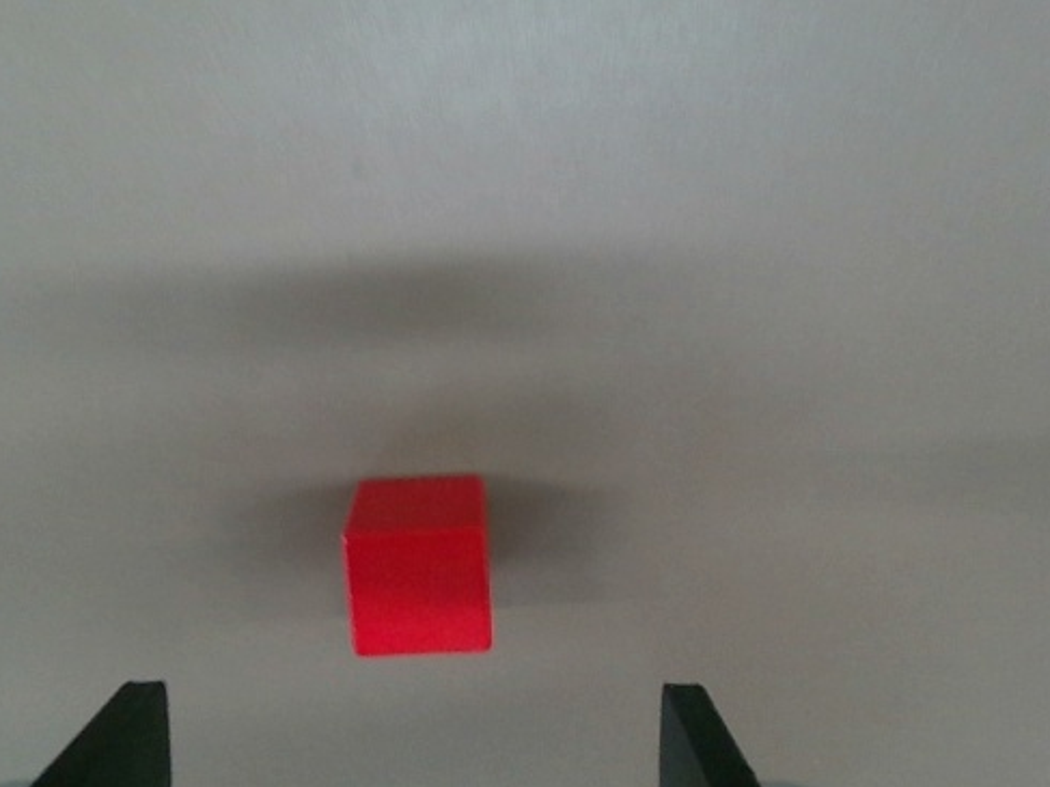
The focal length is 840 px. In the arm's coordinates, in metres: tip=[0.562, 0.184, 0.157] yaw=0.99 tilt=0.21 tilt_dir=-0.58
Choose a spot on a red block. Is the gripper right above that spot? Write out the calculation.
Red block: pixel (417, 529)
Going straight down, the gripper lands at: (441, 423)
Gap right in the picture: about -0.008 m
Gap up in the picture: about -0.020 m
Picture right, in the arm's axes = (cos(yaw), sin(yaw)) = (cos(0.99), sin(0.99)) = (0.549, 0.836)
Picture up, in the arm's axes = (-sin(yaw), cos(yaw)) = (-0.836, 0.549)
Move = gap right * picture right + gap up * picture up = -0.008 * (0.549, 0.836) + (-0.020) * (-0.836, 0.549) = (0.012, -0.018) m
Goal = tip + move = (0.562, 0.184) + (0.012, -0.018) = (0.574, 0.166) m
Length of the move = sqrt(0.012^2 + (-0.018)^2) = 0.022 m
Lined up (within 0.02 m)? 0.022 >= 0.02, so no
